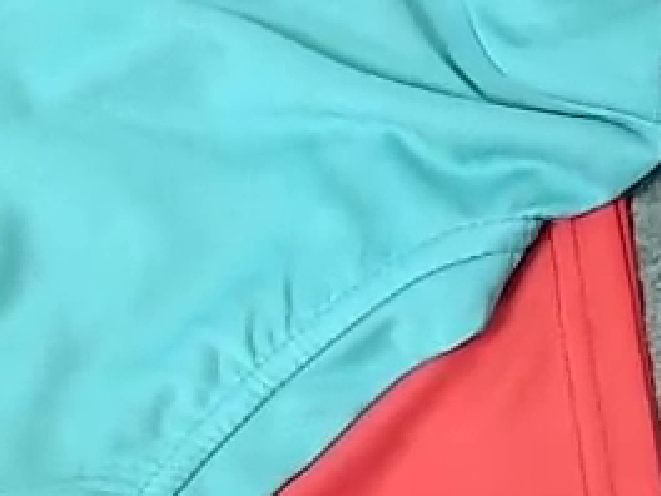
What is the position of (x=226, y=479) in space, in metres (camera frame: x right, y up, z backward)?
(-0.025, -0.056, -0.269)

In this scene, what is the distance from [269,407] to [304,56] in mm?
87

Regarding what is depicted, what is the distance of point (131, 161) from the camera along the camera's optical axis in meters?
0.303

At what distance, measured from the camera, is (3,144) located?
31.0cm

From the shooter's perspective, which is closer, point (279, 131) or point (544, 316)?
point (544, 316)

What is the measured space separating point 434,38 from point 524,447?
0.340ft

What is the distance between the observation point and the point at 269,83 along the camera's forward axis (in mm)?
290

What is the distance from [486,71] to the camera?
0.905ft

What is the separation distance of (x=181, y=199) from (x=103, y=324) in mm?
38

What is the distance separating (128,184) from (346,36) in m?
0.068

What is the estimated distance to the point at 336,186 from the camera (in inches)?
11.17

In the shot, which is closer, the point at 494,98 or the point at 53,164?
the point at 494,98

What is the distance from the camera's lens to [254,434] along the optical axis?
10.77 inches

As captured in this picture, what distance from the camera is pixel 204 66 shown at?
0.297m

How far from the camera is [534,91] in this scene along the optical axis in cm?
26.5

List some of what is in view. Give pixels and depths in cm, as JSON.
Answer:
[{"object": "red shirt", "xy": [512, 437], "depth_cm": 25.6}, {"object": "teal shirt", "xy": [111, 136], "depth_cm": 30.6}]

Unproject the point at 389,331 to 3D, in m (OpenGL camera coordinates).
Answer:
(0.014, -0.020, -0.269)

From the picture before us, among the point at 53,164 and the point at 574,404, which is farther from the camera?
the point at 53,164
